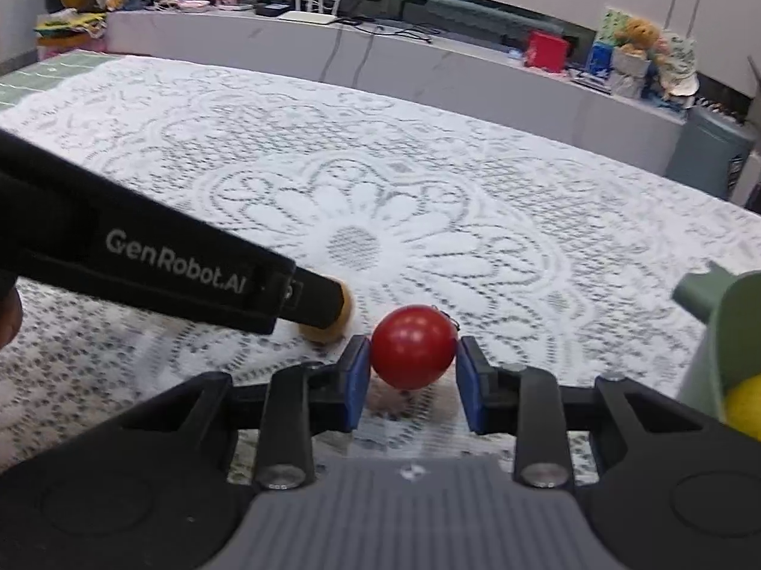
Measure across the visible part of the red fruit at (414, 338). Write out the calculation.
True size: about 2.8 cm
Edge pixels: (414, 305), (414, 390)
Apparent size = 390 - 305 = 85 px
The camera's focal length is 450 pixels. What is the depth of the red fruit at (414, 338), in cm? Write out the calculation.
Distance = focal length * true size / apparent size = 450 * 2.8 / 85 = 14.8 cm
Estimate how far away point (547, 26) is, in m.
1.536
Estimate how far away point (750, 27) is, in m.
1.278
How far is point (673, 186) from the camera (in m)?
0.444
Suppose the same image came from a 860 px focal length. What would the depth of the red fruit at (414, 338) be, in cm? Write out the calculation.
Distance = focal length * true size / apparent size = 860 * 2.8 / 85 = 28.3 cm
